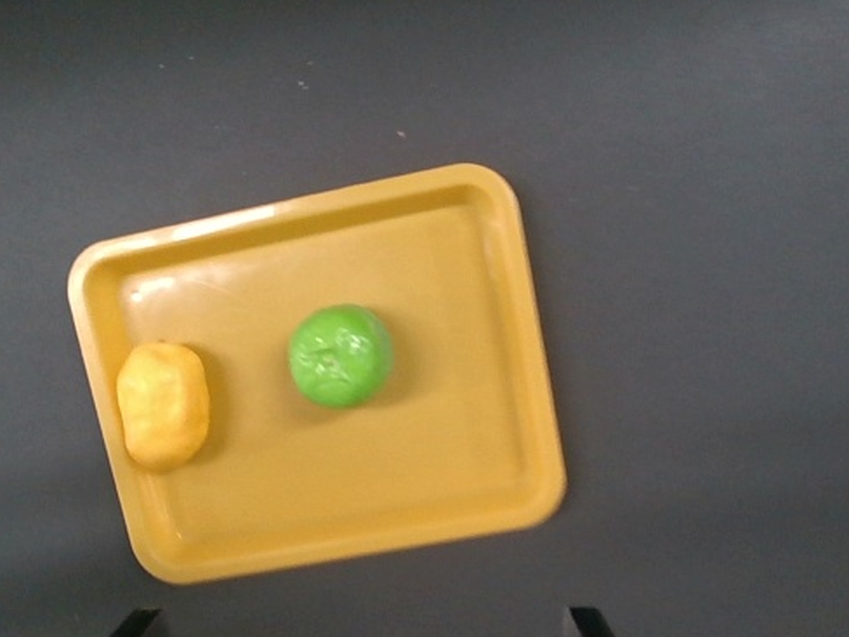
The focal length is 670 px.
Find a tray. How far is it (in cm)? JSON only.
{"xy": [450, 457], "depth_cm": 50.3}
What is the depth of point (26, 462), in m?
0.52
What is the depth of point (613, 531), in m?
0.51
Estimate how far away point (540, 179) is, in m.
0.48
